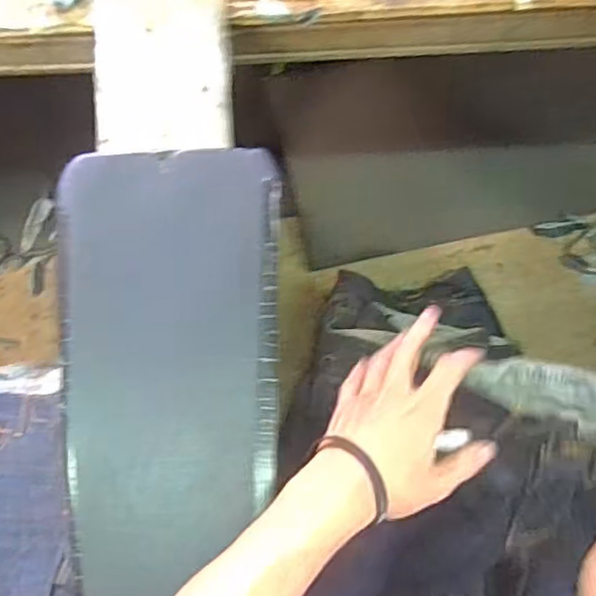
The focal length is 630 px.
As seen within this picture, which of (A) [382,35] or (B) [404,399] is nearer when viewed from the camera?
(B) [404,399]

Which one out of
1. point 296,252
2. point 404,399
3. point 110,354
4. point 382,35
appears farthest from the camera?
point 296,252

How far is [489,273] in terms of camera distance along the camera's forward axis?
150.8 centimetres

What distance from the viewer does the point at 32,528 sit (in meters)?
0.782

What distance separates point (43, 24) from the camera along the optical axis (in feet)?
2.004

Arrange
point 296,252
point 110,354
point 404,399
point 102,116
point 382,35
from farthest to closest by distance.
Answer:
point 296,252
point 382,35
point 102,116
point 110,354
point 404,399

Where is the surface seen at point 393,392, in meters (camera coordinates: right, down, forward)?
(0.064, 0.067, 0.461)

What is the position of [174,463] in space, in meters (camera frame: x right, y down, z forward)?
(-0.101, 0.135, 0.502)

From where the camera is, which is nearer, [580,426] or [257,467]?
[257,467]

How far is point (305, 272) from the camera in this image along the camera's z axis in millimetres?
1434

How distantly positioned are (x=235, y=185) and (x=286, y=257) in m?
0.875

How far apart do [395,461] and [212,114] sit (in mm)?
352

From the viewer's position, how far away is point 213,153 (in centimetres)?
56.3

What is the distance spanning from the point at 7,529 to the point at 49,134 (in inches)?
40.83

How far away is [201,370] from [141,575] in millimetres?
168

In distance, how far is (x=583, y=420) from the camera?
764mm

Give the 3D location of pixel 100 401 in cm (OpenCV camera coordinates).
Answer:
(-16.7, 8.7, 51.0)

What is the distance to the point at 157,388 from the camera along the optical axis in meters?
0.525

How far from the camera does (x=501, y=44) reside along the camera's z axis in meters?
0.741

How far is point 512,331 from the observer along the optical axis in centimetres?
148.3

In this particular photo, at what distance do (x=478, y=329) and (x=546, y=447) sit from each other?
2.057 feet

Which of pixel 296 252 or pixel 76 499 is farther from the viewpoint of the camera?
pixel 296 252

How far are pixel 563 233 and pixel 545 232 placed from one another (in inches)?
1.73
